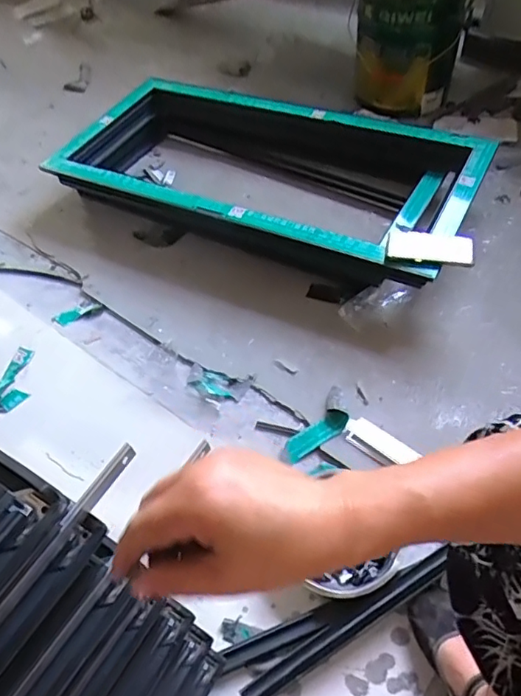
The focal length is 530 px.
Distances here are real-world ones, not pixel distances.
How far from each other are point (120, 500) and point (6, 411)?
31.1cm

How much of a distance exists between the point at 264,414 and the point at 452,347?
0.397 metres

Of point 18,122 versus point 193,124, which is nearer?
point 193,124

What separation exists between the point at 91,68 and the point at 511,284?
162.2 cm

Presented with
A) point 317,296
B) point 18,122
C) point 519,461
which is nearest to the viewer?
point 519,461

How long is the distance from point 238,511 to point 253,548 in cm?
2.0

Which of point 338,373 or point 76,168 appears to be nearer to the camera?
point 338,373

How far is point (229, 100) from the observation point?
1438mm

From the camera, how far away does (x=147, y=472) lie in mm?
944

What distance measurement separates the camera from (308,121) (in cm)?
135.2

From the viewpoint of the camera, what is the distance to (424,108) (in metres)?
1.513

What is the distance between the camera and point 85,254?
130.8 cm

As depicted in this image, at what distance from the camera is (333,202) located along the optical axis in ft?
4.482

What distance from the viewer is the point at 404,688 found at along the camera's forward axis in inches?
27.88

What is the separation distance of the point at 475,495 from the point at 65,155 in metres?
1.343

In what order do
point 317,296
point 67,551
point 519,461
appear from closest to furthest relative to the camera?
point 519,461 → point 67,551 → point 317,296

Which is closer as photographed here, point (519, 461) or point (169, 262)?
point (519, 461)

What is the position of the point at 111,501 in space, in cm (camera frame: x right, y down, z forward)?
(-25.6, 26.4, 91.9)

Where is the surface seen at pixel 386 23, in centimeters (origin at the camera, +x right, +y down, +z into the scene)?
(31.5, -81.2, 132.9)

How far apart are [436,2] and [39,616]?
4.566ft

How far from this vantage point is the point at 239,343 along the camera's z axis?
3.579ft

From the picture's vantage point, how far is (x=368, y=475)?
12.33 inches

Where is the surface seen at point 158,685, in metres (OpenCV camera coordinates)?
(-0.112, 0.369, 0.584)
